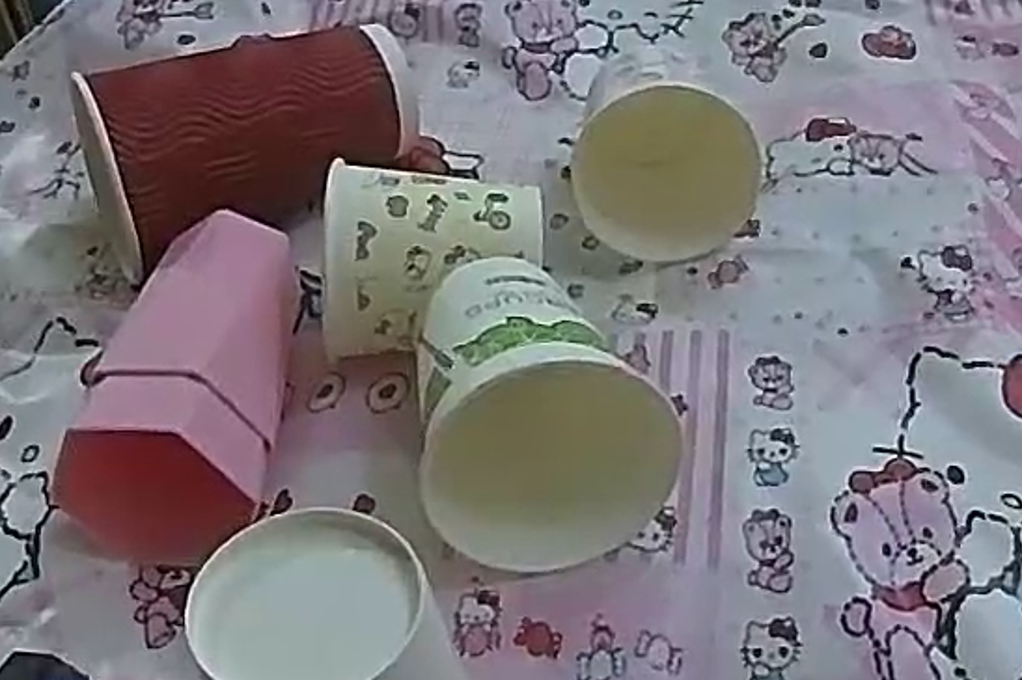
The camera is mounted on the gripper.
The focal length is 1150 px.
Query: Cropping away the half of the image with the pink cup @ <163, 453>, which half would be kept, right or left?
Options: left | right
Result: right
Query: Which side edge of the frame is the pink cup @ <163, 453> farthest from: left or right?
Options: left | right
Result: right
